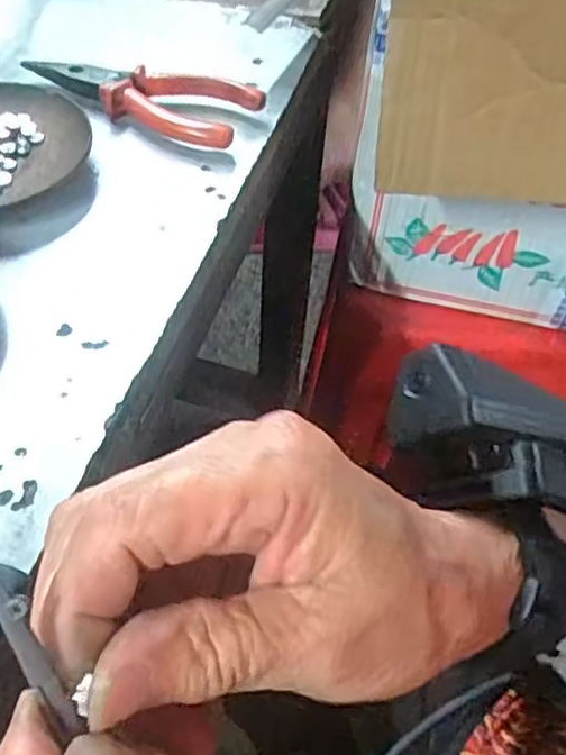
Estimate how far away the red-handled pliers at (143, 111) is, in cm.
41.1
